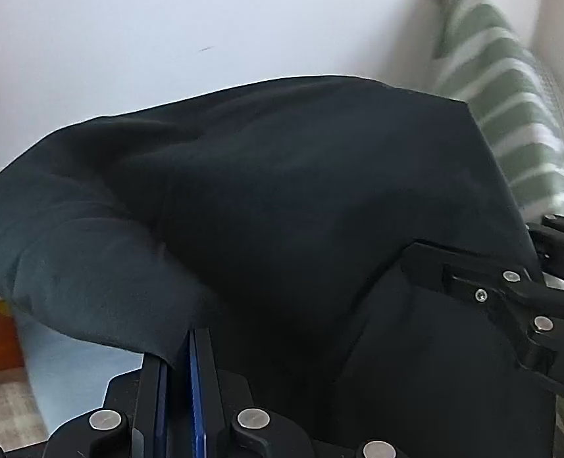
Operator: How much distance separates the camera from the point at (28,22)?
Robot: The camera is separated from the point at (28,22) by 19.4 cm.
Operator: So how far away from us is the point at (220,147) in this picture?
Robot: The scene depth at the point at (220,147) is 19.1 cm.
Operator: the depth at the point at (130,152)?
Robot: The point at (130,152) lies at roughly 18.1 cm from the camera.
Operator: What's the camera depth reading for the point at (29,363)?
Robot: The photo places the point at (29,363) at a depth of 24.2 cm.
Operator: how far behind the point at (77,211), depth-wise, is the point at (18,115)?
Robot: The front-to-back separation from the point at (77,211) back to the point at (18,115) is 8.6 cm.
